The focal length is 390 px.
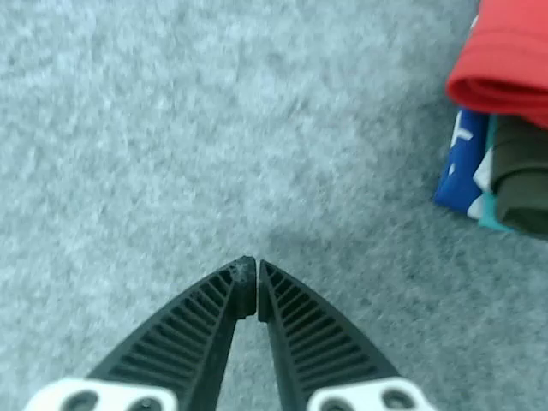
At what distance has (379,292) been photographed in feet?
0.48

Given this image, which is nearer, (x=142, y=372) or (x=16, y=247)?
(x=142, y=372)

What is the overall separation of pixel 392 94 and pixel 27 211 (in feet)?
0.52

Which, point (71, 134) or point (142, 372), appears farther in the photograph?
point (71, 134)

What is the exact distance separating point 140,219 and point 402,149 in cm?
10.9

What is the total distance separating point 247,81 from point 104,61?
0.06 m

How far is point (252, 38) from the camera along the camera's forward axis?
0.17m

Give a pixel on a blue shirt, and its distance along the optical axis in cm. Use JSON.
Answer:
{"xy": [458, 167], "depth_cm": 14.3}

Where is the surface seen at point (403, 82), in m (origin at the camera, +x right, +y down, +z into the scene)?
(0.051, -0.052, 0.164)

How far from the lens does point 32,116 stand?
0.17 metres

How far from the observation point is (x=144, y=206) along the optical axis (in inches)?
6.11

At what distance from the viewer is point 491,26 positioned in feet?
0.36

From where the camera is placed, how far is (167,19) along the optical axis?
6.87 inches

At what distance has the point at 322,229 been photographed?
152 mm

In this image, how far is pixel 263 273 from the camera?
0.12m

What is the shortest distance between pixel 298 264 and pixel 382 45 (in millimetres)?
101

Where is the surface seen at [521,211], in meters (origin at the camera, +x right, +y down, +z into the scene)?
(0.072, 0.002, 0.117)

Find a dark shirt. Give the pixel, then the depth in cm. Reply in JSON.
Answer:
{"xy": [522, 184], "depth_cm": 11.2}
